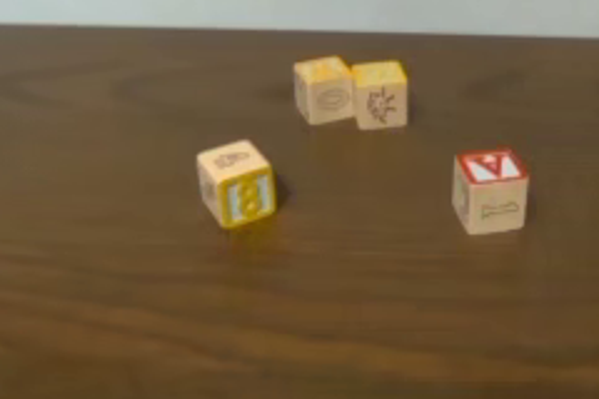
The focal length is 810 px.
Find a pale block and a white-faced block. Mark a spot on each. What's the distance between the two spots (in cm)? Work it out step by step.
Pale block: at (235, 170), depth ~ 39.5 cm
White-faced block: at (490, 170), depth ~ 38.6 cm
Difference in the image plane ~ 12.2 cm
Depth difference = 39.5 - 38.6 = 0.9 cm
Straight-line distance = sqrt(difference in the image plane**2 + depth difference**2) = sqrt(12.2**2 + 0.9**2) = 12.2 cm
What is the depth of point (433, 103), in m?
0.52
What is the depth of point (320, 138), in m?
0.48
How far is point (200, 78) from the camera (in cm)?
55.3
